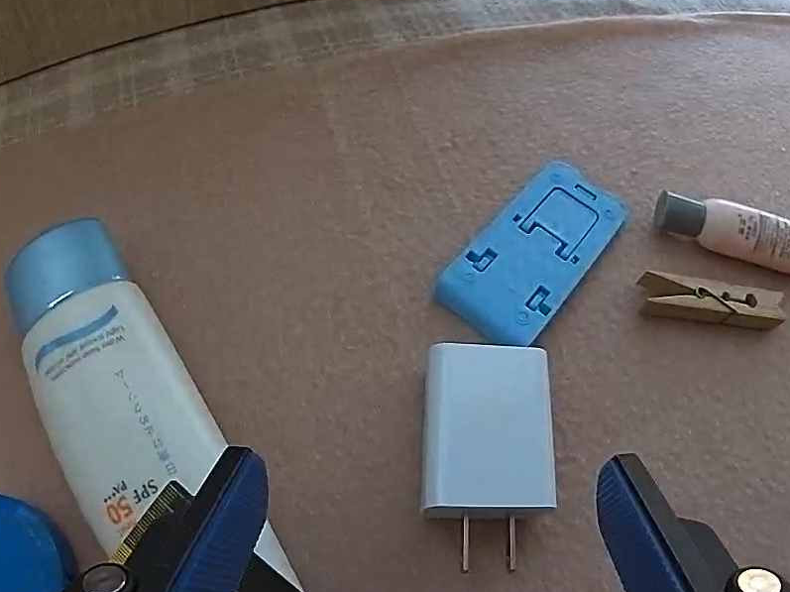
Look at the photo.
the flat blue plastic phone stand - width: 0.04m
the round blue plastic lid depth from viewpoint: 0.14m
